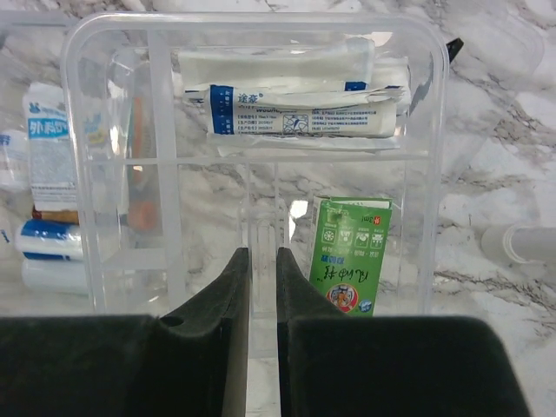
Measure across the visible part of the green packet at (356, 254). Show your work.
Actual span ≈ 3.5 cm
Edge pixels: (309, 249), (382, 258)
Apparent span = √((382 - 309)² + (258 - 249)²) = 74 px
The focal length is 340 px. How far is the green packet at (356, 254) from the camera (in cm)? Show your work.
Distance = focal length · actual span / apparent span = 340 · 3.5 / 74 = 16.1 cm
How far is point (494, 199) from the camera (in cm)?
32.6
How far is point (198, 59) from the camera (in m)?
0.142
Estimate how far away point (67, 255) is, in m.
0.279
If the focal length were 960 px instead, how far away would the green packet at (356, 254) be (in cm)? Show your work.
Distance = focal length · actual span / apparent span = 960 · 3.5 / 74 = 45.4 cm
